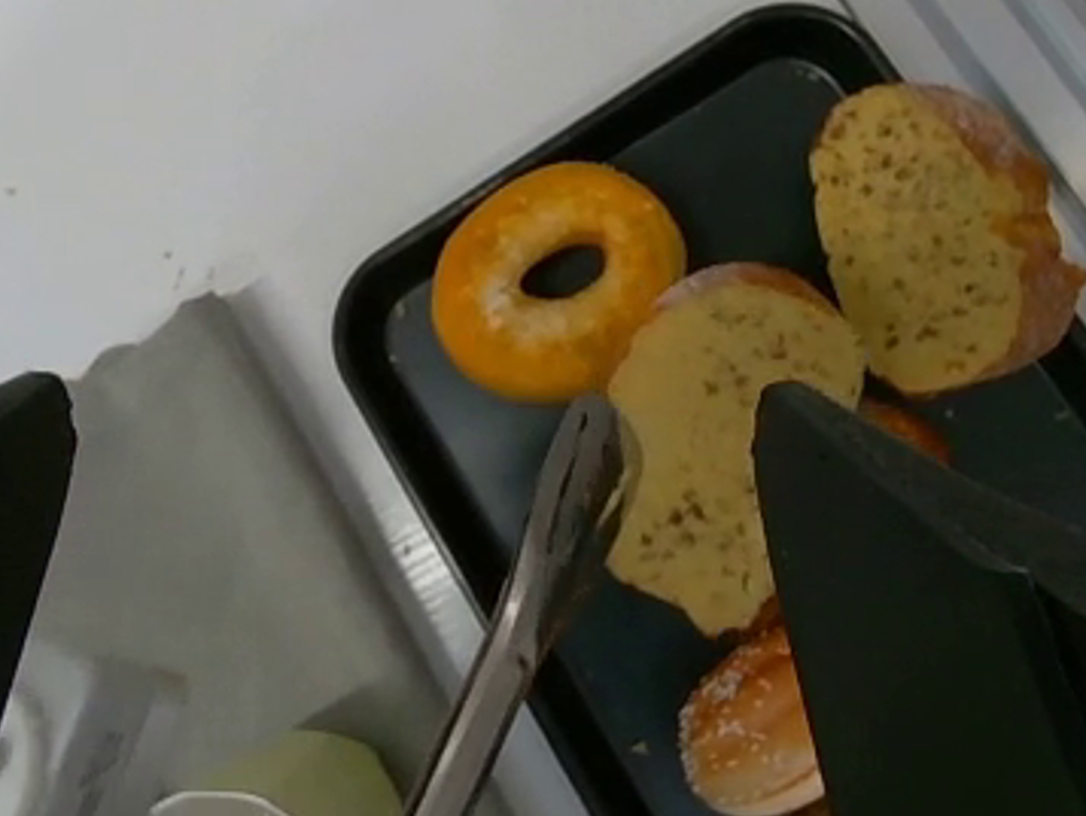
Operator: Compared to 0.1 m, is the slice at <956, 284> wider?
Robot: No
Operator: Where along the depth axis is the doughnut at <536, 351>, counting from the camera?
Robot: 0.444 m
